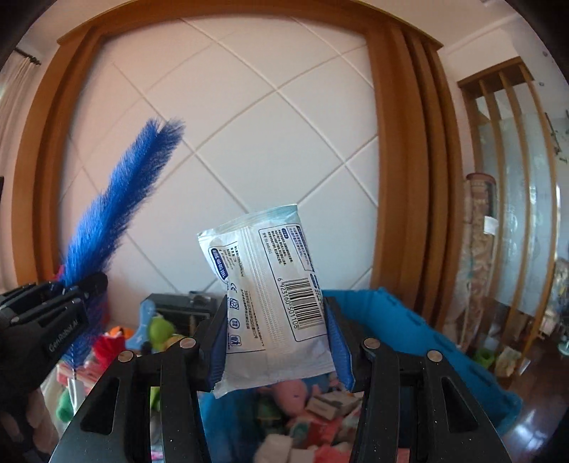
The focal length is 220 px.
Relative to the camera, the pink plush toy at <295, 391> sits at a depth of 41.7 centimetres.
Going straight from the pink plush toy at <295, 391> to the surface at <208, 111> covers 95.3 centimetres.
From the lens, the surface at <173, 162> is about 72.2 centimetres away.
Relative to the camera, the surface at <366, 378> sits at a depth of 6.1 centimetres.
